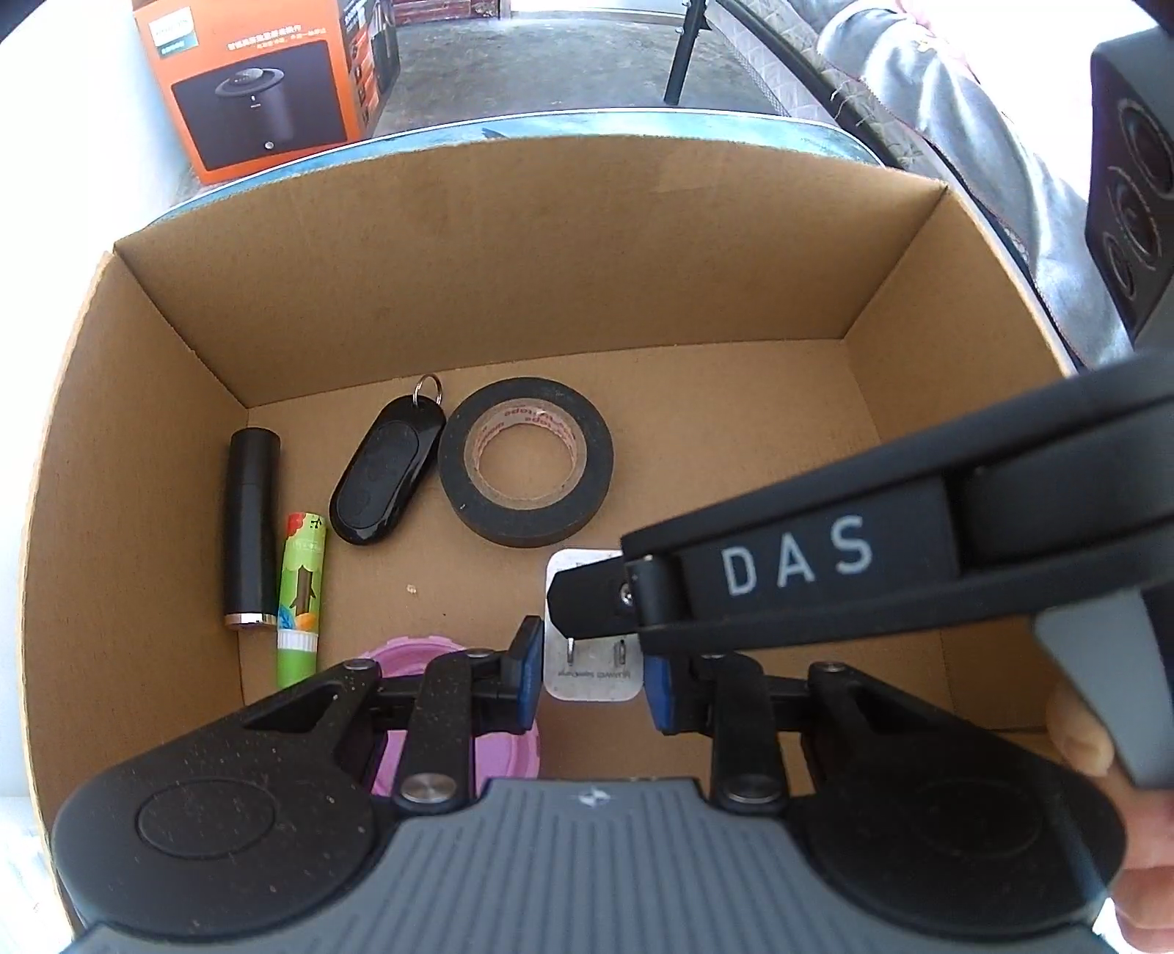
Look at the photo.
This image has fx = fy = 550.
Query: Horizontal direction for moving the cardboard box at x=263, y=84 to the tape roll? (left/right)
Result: right
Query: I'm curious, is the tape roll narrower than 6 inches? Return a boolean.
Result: True
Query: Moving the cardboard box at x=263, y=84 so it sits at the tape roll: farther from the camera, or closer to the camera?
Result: closer
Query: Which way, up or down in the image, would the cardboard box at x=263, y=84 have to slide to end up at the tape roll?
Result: down
